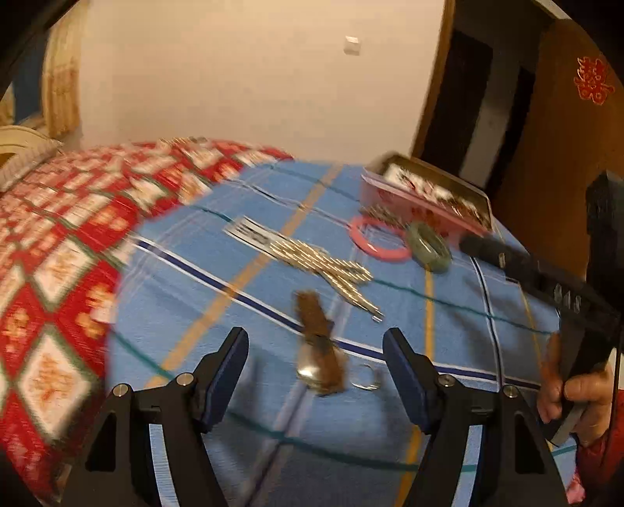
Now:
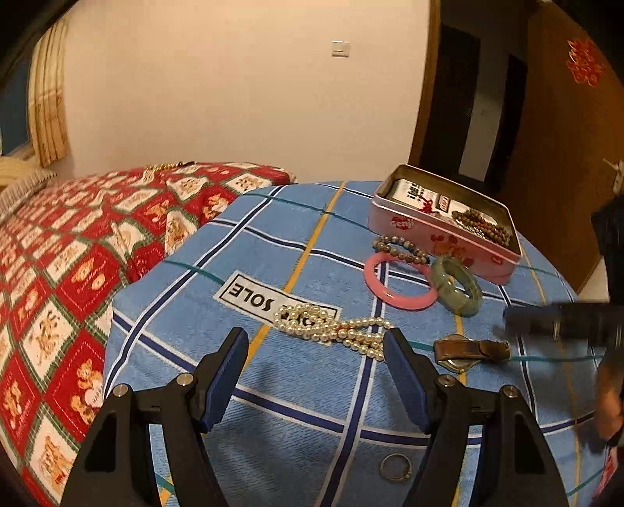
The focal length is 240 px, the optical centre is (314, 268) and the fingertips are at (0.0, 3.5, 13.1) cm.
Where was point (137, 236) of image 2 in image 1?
[155, 190]
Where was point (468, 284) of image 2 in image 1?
[441, 249]
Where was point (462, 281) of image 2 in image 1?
[435, 247]
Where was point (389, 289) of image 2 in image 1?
[369, 243]
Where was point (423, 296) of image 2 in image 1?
[397, 250]
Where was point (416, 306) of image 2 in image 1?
[390, 257]
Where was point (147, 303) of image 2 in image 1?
[167, 230]
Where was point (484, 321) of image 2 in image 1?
[452, 279]
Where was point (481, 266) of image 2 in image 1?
[454, 238]
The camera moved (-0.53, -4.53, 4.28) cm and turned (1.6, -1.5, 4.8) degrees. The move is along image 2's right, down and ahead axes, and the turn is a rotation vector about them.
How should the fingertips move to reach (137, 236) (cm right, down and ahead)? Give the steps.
Match in image 1: (155, 190)
Lens distortion: too large to triangulate
Estimated depth ~ 24.7 cm
Right of the camera ~ -22.9 cm
Down from the camera ~ -4.2 cm
From the fingertips = (right, down, depth) - fingertips = (-22.9, -4.2, 24.7) - (0.0, 3.5, 13.1) = (-22.9, -7.7, 11.6) cm
Is that point where the fingertips would close? no
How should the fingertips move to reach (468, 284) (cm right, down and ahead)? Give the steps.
Match in image 1: (441, 249)
Lens distortion: too large to triangulate
Estimated depth ~ 21.7 cm
Right of the camera ~ 16.5 cm
Down from the camera ~ 1.7 cm
From the fingertips = (right, down, depth) - fingertips = (16.5, 1.7, 21.7) - (0.0, 3.5, 13.1) = (16.5, -1.8, 8.6) cm
Is that point where the fingertips would close? no
